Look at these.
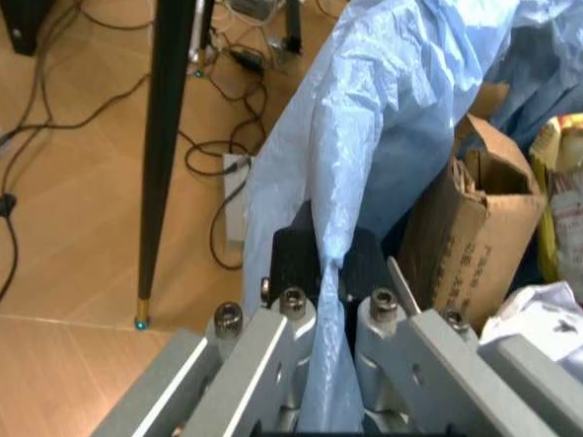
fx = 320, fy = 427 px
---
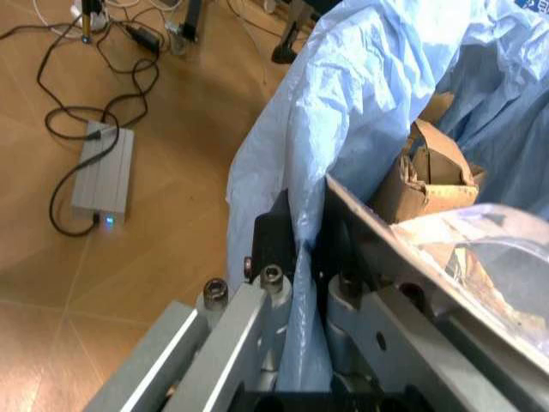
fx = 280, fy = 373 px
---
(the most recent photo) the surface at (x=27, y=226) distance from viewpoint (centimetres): 69.9
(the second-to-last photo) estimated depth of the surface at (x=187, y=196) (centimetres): 93.0
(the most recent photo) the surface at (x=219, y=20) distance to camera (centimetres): 147.5
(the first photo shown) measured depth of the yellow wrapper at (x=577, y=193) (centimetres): 12.9
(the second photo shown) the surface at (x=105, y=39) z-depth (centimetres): 107.4
